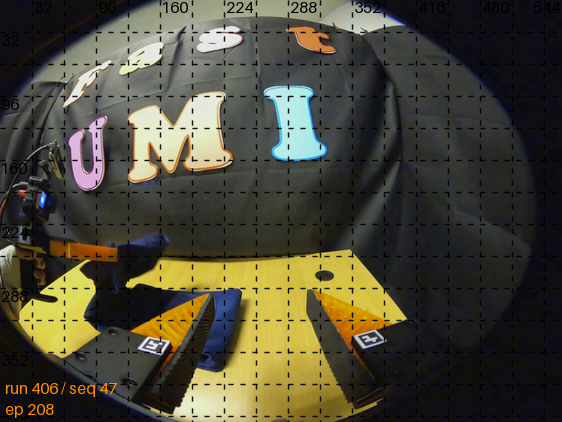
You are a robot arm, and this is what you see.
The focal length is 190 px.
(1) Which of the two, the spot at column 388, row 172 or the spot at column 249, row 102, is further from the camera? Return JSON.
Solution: {"value": "spot at column 388, row 172"}
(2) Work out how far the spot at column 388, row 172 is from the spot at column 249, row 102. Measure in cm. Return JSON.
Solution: {"value_cm": 57.1}
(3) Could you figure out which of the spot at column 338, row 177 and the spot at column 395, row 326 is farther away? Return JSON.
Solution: {"value": "spot at column 338, row 177"}
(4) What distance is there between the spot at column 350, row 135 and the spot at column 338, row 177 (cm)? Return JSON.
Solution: {"value_cm": 17.2}
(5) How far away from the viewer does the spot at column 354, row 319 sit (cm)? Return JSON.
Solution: {"value_cm": 9.3}
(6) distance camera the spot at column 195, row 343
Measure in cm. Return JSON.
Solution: {"value_cm": 7.3}
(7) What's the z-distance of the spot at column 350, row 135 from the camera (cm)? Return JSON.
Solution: {"value_cm": 55.0}
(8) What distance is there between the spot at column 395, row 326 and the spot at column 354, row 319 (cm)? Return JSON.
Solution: {"value_cm": 3.0}
